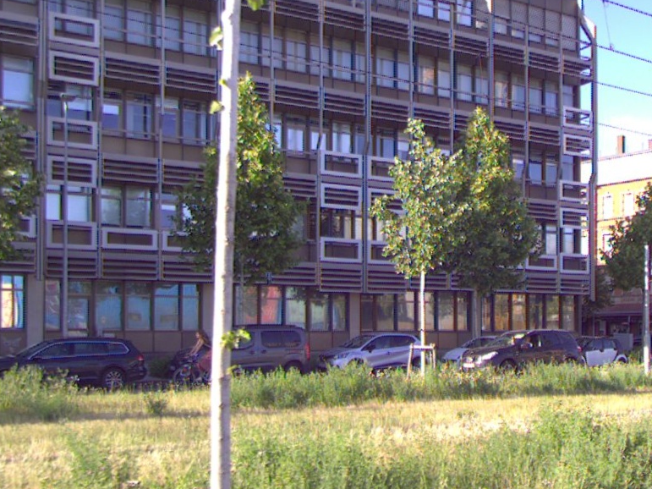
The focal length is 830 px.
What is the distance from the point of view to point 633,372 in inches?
777

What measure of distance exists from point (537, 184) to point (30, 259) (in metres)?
28.1

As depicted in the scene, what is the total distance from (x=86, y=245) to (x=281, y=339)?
40.2 ft

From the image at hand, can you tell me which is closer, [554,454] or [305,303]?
[554,454]

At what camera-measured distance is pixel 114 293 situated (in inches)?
1463

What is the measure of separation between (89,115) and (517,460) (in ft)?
105

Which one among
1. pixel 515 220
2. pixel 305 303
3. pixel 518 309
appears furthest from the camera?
pixel 518 309

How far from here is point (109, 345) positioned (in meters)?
24.5

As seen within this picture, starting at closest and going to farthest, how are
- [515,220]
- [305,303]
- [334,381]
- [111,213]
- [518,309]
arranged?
1. [334,381]
2. [515,220]
3. [111,213]
4. [305,303]
5. [518,309]

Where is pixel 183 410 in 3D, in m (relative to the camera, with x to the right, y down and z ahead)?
(-2.07, 2.36, 12.37)

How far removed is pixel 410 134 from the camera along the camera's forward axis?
20258 millimetres

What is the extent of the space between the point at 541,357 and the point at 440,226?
4.02 metres

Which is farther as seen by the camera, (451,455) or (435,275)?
(435,275)

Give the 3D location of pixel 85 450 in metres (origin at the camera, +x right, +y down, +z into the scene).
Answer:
(-1.82, 1.52, 6.47)

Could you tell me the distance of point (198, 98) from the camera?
4.38 m

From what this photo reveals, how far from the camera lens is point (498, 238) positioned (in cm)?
3289

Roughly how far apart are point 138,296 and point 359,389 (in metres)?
23.7

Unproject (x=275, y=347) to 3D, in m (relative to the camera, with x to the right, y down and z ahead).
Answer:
(-1.57, 3.17, 26.71)

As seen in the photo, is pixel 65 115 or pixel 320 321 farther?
pixel 320 321

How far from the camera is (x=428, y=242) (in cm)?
1971

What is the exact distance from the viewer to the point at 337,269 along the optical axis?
136 feet

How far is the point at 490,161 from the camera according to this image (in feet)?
112

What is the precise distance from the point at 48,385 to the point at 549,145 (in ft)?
128
